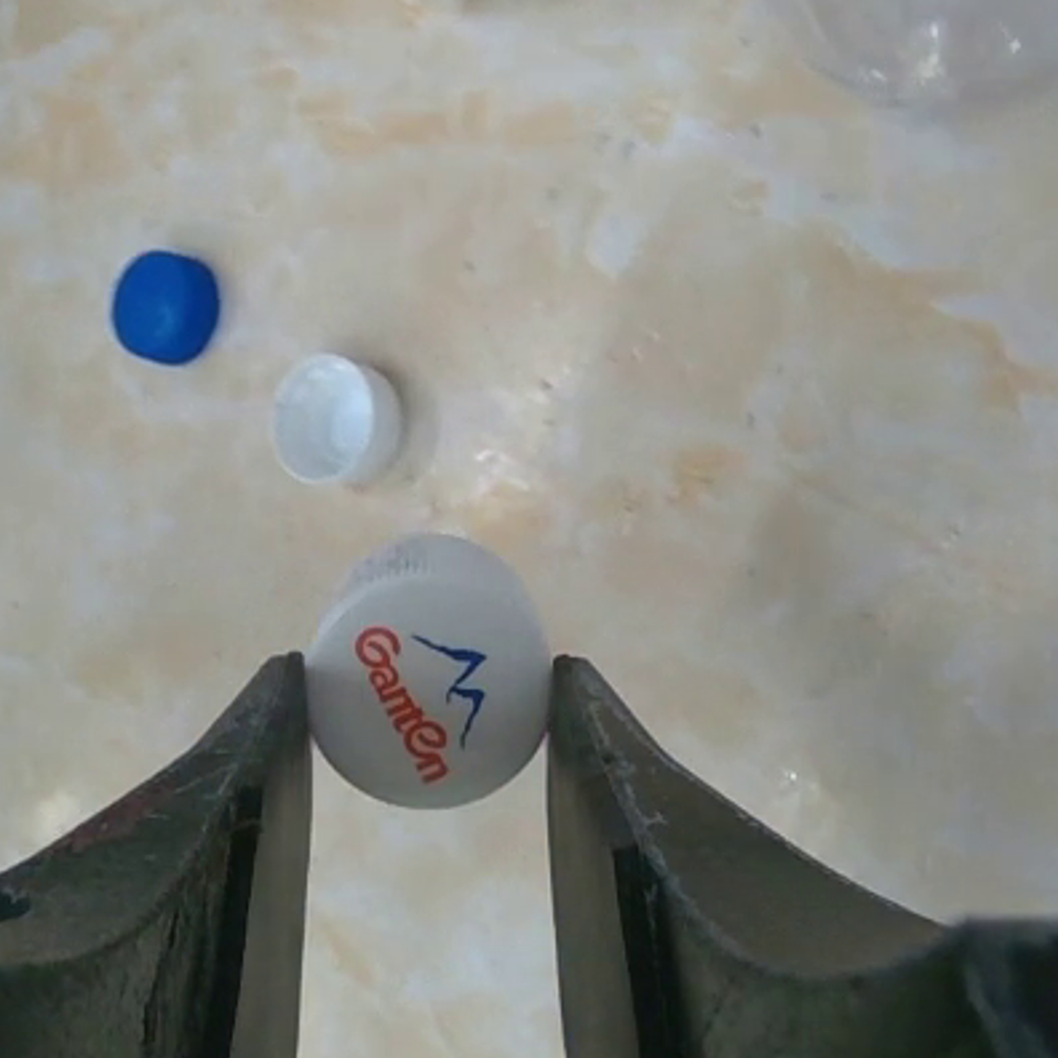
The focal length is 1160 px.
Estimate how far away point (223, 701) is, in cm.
30.5
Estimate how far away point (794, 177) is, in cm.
23.5
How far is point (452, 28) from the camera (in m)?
0.279
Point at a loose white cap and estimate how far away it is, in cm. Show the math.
Position in the image: (340, 418)
Edge pixels: (337, 356), (337, 482)
Size in the image = 482 - 356 = 126 px
Real size ≈ 3.0 cm
Distance = focal length × real size / size in the image = 1160 × 3.0 / 126 = 27.6 cm
